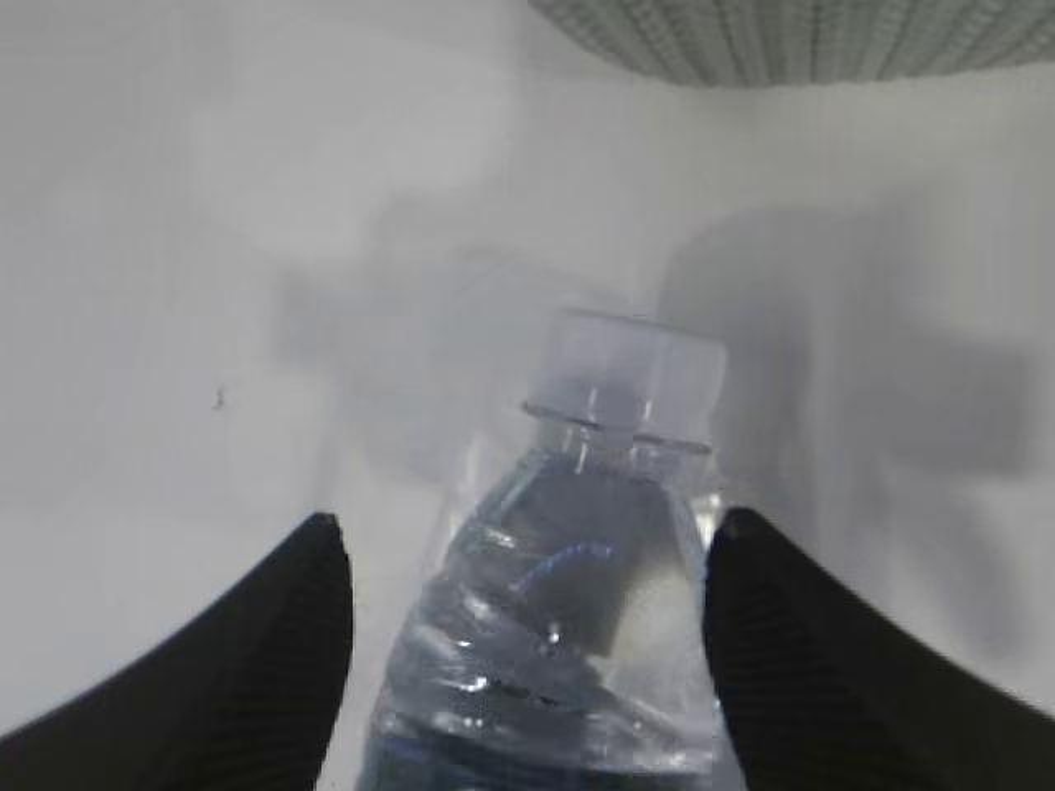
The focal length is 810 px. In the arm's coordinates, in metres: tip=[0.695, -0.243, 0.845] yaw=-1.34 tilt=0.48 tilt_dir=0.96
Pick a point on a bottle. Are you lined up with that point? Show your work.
Bottle: pixel (595, 617)
Where the gripper would land: (591, 474)
Offset right in the image ≈ 0.004 m
Offset up in the image ≈ -0.024 m
Image right, in the arm's axes = (cos(yaw), sin(yaw)) = (cos(-1.34), sin(-1.34)) = (0.229, -0.973)
Image up, in the arm's axes = (-sin(yaw), cos(yaw)) = (0.973, 0.229)
Move = offset right × image right + offset up × image up = 0.004 × (0.229, -0.973) + (-0.024) × (0.973, 0.229) = (-0.022, -0.009) m
Target = tip + move = (0.695, -0.243) + (-0.022, -0.009) = (0.673, -0.252) m
Length of the move = √((-0.022)² + (-0.009)²) = 0.024 m
Lined up (within 0.02 m)? 0.024 ≥ 0.02, so no
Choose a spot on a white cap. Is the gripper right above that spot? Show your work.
White cap: pixel (635, 378)
Where the gripper would land: (591, 474)
Offset right in the image ≈ 0.008 m
Offset up in the image ≈ 0.020 m
Image right, in the arm's axes = (cos(yaw), sin(yaw)) = (cos(-1.34), sin(-1.34)) = (0.229, -0.973)
Image up, in the arm's axes = (-sin(yaw), cos(yaw)) = (0.973, 0.229)
Move = offset right × image right + offset up × image up = 0.008 × (0.229, -0.973) + 0.020 × (0.973, 0.229) = (0.021, -0.003) m
Target = tip + move = (0.695, -0.243) + (0.021, -0.003) = (0.716, -0.246) m
Length of the move = √(0.021² + (-0.003)²) = 0.021 m
Lined up (within 0.02 m)? 0.021 ≥ 0.02, so no
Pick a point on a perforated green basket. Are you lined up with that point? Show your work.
Perforated green basket: pixel (719, 56)
Where the gripper would land: (591, 474)
Offset right in the image ≈ 0.025 m
Offset up in the image ≈ 0.076 m
Image right, in the arm's axes = (cos(yaw), sin(yaw)) = (cos(-1.34), sin(-1.34)) = (0.229, -0.973)
Image up, in the arm's axes = (-sin(yaw), cos(yaw)) = (0.973, 0.229)
Move = offset right × image right + offset up × image up = 0.025 × (0.229, -0.973) + 0.076 × (0.973, 0.229) = (0.080, -0.007) m
Target = tip + move = (0.695, -0.243) + (0.080, -0.007) = (0.775, -0.250) m
Length of the move = √(0.080² + (-0.007)²) = 0.080 m
Lined up (within 0.02 m)? 0.080 ≥ 0.02, so no
